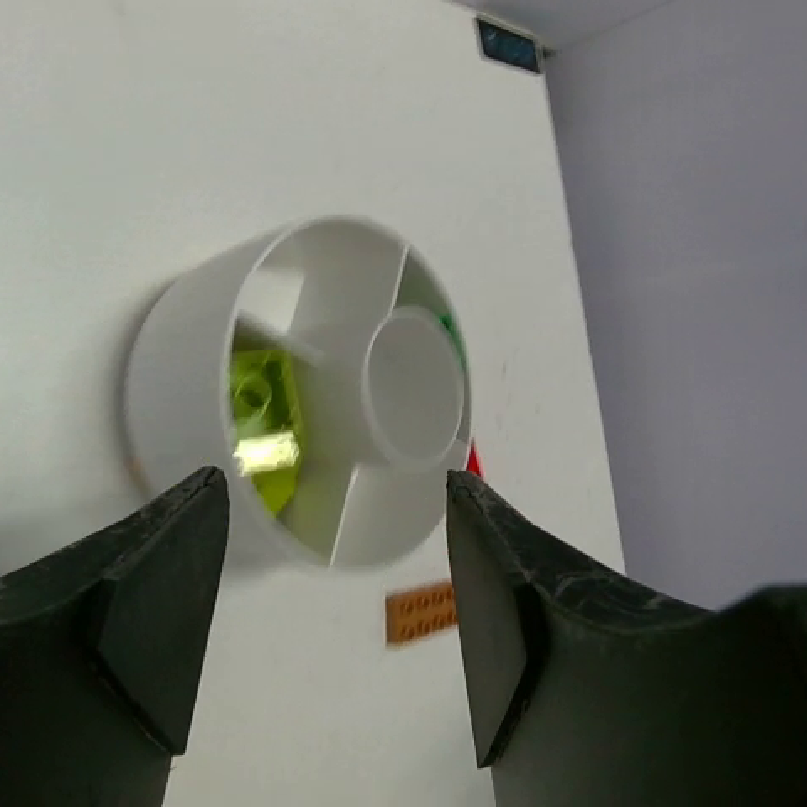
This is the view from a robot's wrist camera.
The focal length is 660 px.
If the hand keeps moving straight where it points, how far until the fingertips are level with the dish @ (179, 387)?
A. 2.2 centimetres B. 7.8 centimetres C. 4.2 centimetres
B. 7.8 centimetres
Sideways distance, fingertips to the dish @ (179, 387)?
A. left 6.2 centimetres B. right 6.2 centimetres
A. left 6.2 centimetres
